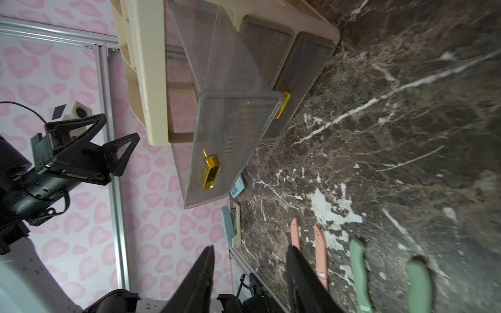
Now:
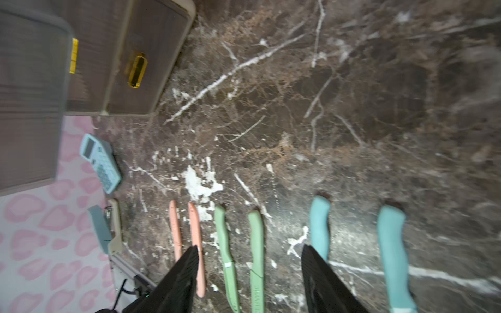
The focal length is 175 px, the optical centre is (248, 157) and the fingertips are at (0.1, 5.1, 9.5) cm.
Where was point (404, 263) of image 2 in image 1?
out of view
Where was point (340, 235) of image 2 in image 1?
out of view
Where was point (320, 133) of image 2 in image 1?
out of view
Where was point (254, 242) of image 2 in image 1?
[416, 301]
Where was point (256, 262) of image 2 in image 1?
out of view
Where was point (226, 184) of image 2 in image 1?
[368, 217]
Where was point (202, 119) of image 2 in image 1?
[339, 144]
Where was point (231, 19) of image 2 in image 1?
[390, 37]
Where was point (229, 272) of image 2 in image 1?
out of view
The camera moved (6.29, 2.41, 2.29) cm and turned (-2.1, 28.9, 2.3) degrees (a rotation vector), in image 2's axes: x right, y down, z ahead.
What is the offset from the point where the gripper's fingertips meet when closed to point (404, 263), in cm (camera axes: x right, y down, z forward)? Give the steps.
Match in image 1: out of view, so can't triangulate
Depth: about 15.5 cm
Right of the camera: about 13.9 cm
Down from the camera: about 8.8 cm
From the fingertips = (right, down, depth) - fingertips = (13.9, 8.8, 15.5) - (0.1, 5.1, 9.5) = (13.8, 3.7, 6.0) cm
Between the fingers? no
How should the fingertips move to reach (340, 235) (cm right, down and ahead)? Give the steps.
Match in image 1: out of view, so can't triangulate
Depth: about 18.4 cm
Right of the camera: about 9.6 cm
Down from the camera: about 7.6 cm
From the fingertips = (right, down, depth) - fingertips = (9.6, 7.6, 18.4) - (0.1, 5.1, 9.5) = (9.5, 2.5, 8.9) cm
Between the fingers? no
